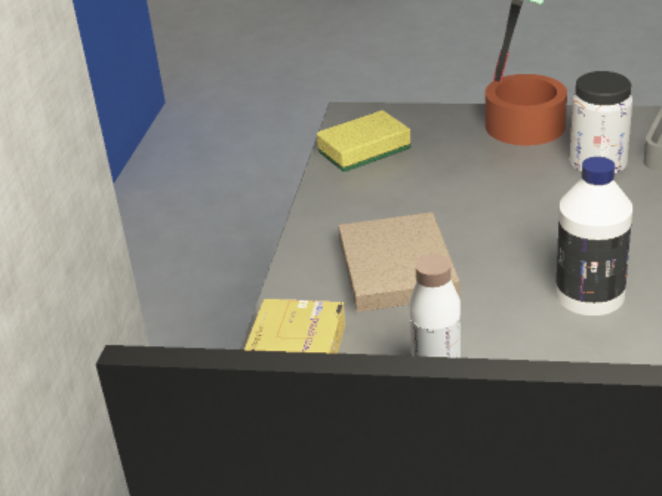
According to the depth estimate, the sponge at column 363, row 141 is 1.29 m from the camera.
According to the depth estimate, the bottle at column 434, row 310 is 0.90 m from the camera.
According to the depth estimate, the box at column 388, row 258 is 1.10 m from the camera.
